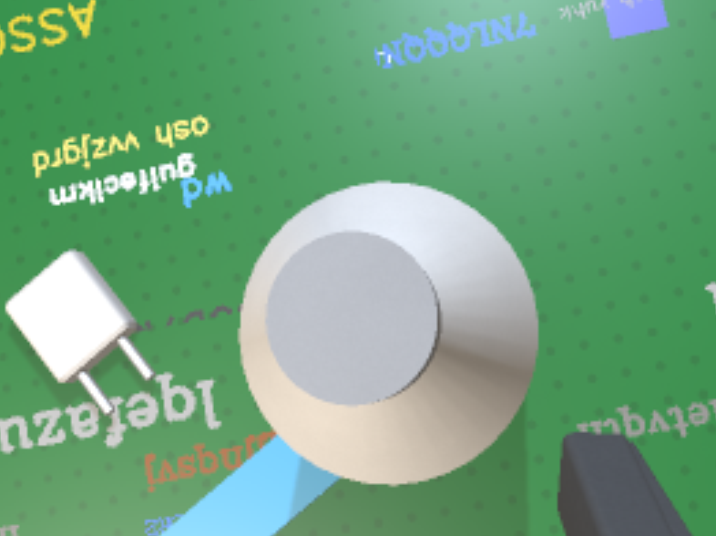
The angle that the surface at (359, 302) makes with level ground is 0 deg.
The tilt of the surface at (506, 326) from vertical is 29 deg.
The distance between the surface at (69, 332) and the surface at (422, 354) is 227 millimeters.
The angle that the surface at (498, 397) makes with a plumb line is 28 deg.
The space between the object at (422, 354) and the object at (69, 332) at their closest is 62 millimeters.
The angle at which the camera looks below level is 81 deg.
